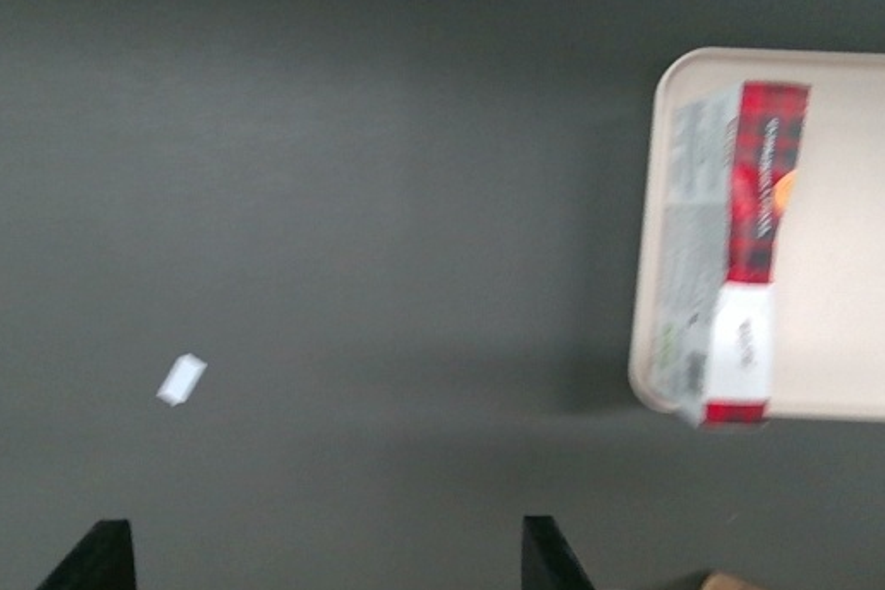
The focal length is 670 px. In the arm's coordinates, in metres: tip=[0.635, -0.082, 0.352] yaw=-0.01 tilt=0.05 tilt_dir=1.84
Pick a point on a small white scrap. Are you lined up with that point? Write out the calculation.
Small white scrap: at (180, 379)
Spot straight below the gripper: (360, 327)
Gap right in the image ≈ -0.136 m
Gap up in the image ≈ -0.038 m
Image right, in the arm's axes = (cos(yaw), sin(yaw)) = (cos(-0.01), sin(-0.01)) = (1.000, -0.010)
Image up, in the arm's axes = (-sin(yaw), cos(yaw)) = (0.010, 1.000)
Move = gap right · image right + gap up · image up = -0.136 · (1.000, -0.010) + (-0.038) · (0.010, 1.000) = (-0.136, -0.037) m
Target = tip + move = (0.635, -0.082) + (-0.136, -0.037) = (0.499, -0.119) m
Length of the move = √((-0.136)² + (-0.037)²) = 0.141 m
Lined up (within 0.02 m)? 0.141 ≥ 0.02, so no
